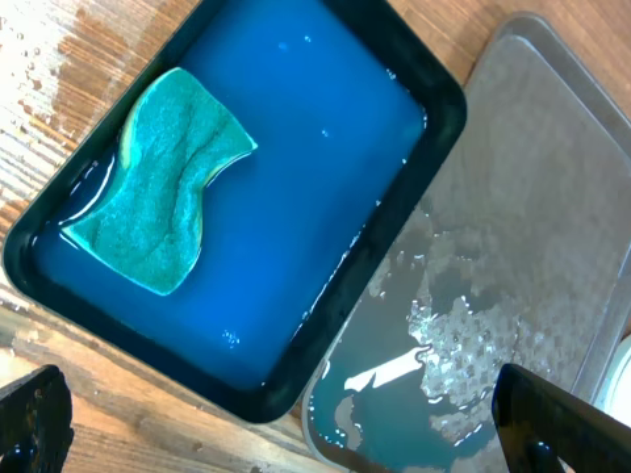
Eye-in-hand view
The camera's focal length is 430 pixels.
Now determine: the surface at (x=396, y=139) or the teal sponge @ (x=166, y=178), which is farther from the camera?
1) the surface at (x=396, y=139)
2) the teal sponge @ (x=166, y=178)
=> 1
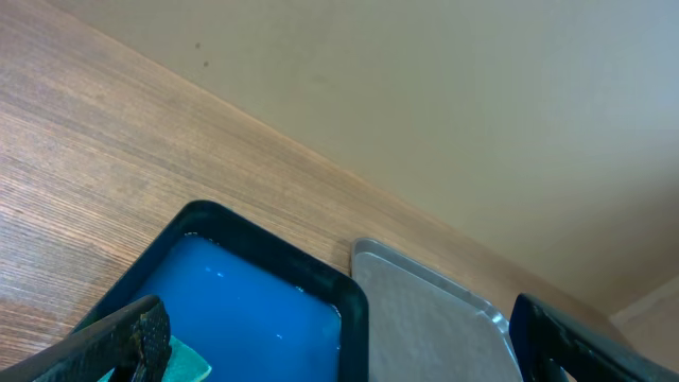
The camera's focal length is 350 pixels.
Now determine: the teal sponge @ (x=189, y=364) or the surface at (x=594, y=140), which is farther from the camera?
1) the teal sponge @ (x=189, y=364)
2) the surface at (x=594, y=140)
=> 2
